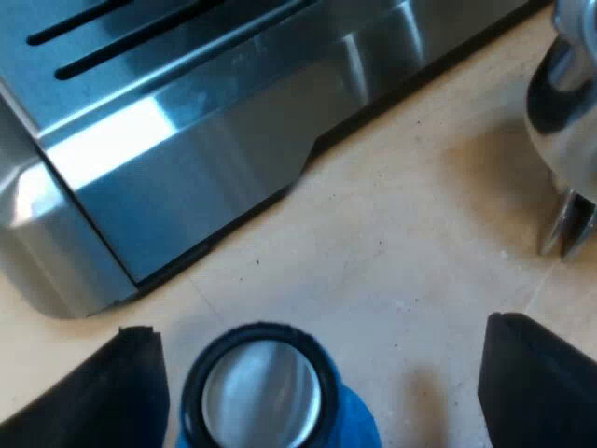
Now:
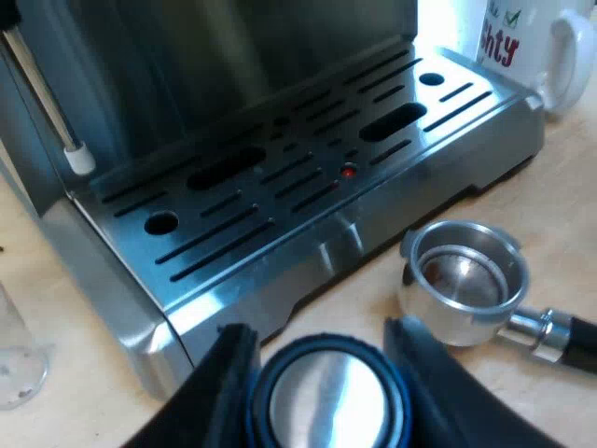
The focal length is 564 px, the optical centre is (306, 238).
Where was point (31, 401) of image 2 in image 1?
out of view
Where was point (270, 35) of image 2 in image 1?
out of view
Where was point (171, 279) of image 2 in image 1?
[59, 74]
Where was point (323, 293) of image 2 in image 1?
[359, 129]
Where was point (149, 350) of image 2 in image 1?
[11, 220]
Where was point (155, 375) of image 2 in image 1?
[34, 270]
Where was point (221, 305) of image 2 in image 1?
[170, 129]
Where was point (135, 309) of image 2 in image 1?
out of view
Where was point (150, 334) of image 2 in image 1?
[9, 188]
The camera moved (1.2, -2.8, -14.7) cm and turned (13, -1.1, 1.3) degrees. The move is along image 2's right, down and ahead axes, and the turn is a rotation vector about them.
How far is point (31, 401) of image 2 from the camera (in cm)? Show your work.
Match in image 1: out of view, so can't triangulate
Depth by eye ≈ 31.1 cm
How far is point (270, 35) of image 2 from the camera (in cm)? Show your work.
Match in image 1: out of view, so can't triangulate
Depth by eye ≈ 37.1 cm
